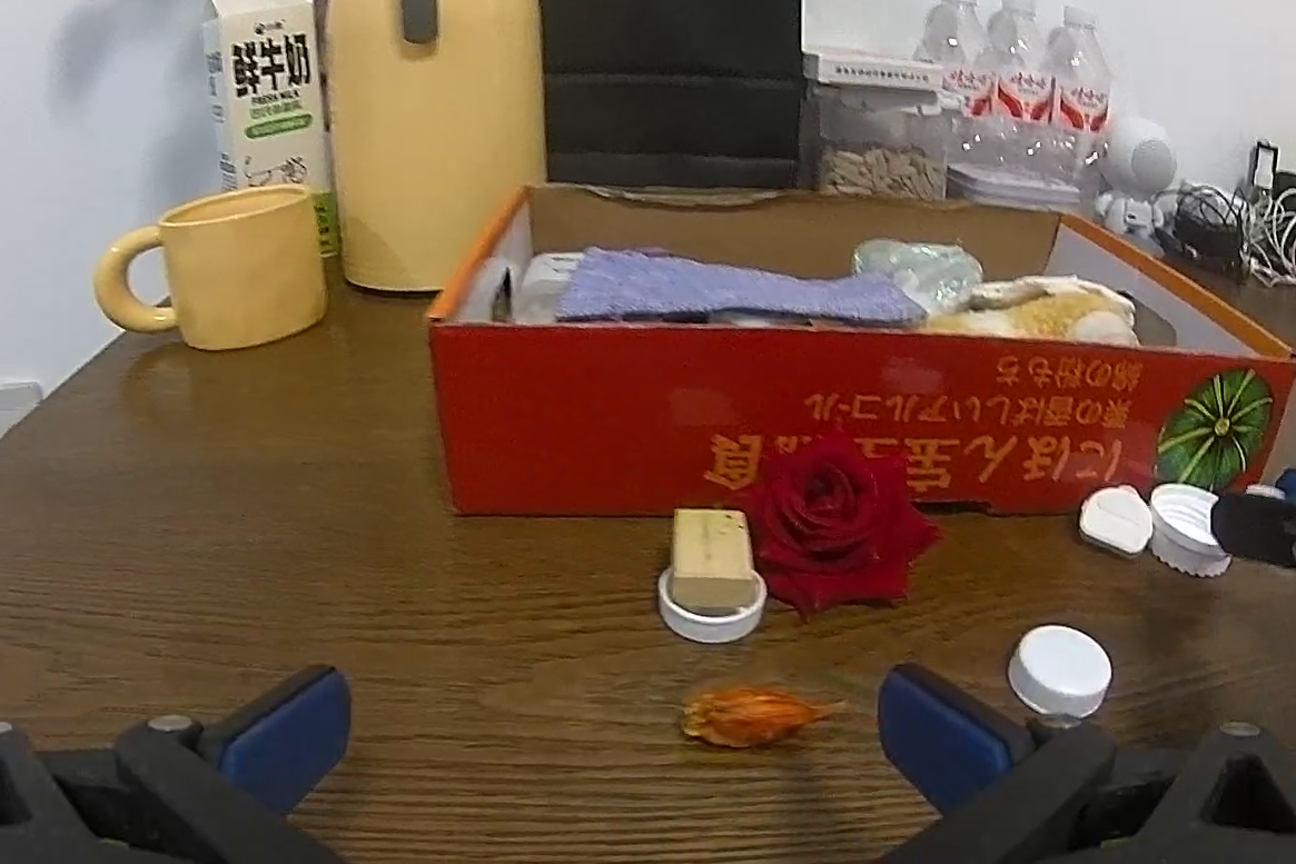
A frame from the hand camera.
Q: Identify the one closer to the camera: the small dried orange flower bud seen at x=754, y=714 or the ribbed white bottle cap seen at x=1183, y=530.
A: the small dried orange flower bud
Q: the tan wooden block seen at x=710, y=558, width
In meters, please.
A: Probably around 0.022 meters.
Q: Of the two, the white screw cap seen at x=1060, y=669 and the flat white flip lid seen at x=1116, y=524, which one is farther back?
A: Looks like the flat white flip lid.
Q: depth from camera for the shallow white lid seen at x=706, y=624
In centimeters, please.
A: 22.3 centimeters from the camera.
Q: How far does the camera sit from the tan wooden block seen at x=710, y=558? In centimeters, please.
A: Somewhere near 22.7 centimeters.
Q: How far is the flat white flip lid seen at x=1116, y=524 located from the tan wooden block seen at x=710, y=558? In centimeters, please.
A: ~15.3 centimeters
